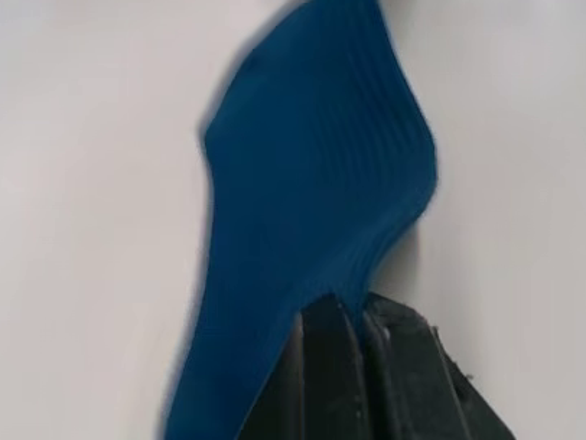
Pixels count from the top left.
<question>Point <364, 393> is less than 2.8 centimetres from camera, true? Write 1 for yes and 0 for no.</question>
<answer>0</answer>
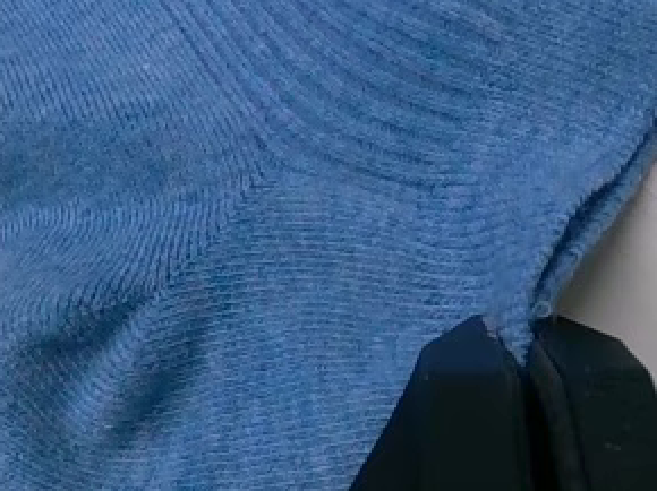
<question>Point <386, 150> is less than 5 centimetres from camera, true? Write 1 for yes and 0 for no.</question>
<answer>0</answer>
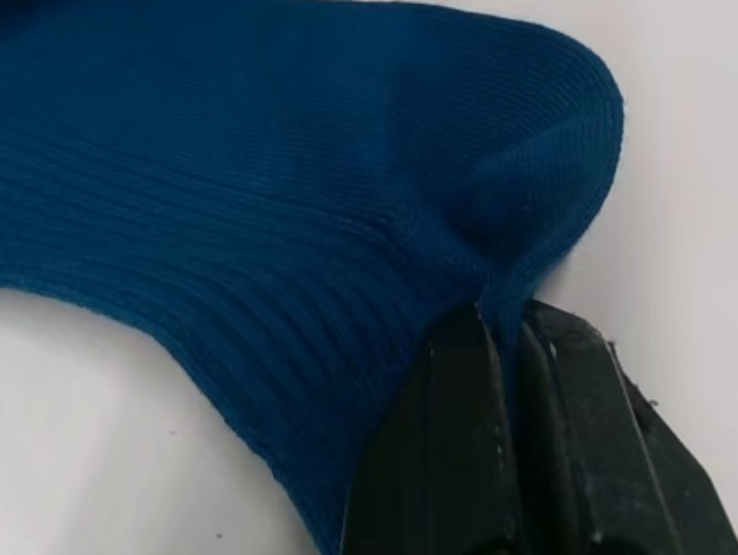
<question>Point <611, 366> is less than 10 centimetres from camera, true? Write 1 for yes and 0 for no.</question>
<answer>1</answer>
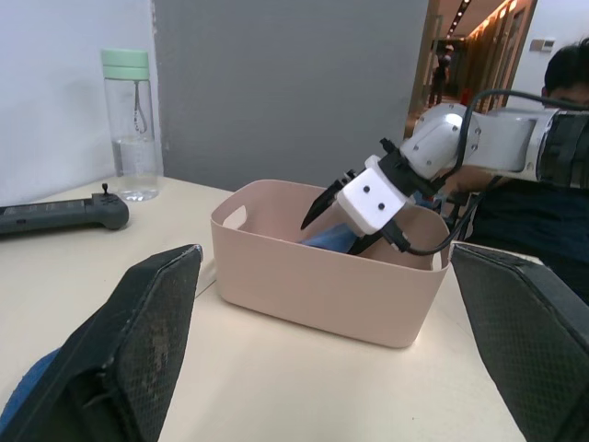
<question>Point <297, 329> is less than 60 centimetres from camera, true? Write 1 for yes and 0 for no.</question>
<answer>1</answer>
